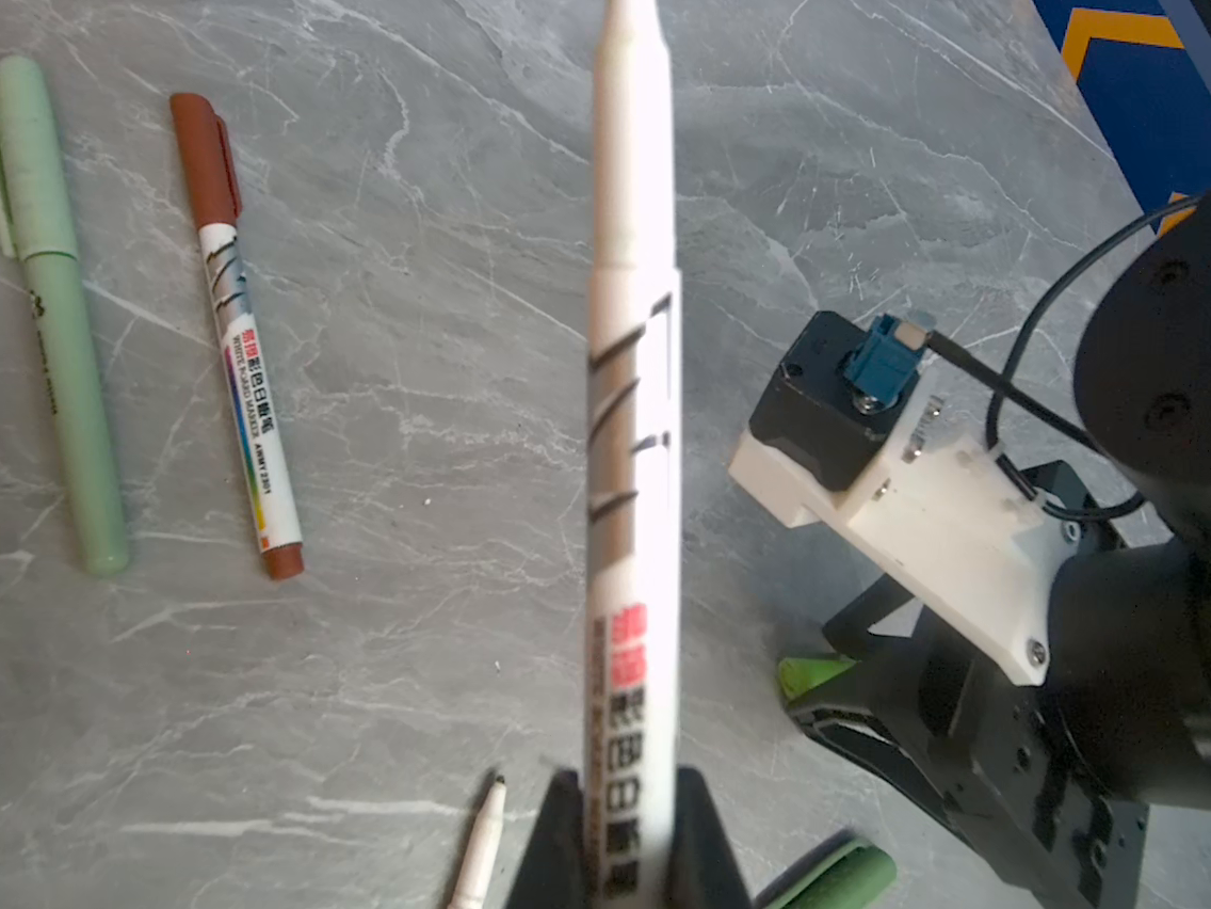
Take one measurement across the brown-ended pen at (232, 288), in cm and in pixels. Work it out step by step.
Physical size ≈ 14.1 cm
Opposite edges: (194, 95), (291, 578)
Size in the image = √((291 - 194)² + (578 - 95)²) = 493 px
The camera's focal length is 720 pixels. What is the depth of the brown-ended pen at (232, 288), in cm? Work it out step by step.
Depth = focal length × physical size / size in the image = 720 × 14.1 / 493 = 20.6 cm
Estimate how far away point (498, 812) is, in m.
0.205
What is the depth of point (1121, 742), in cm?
16.7
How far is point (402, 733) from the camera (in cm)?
20.5
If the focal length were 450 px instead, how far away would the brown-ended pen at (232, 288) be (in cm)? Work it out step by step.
Depth = focal length × physical size / size in the image = 450 × 14.1 / 493 = 12.9 cm
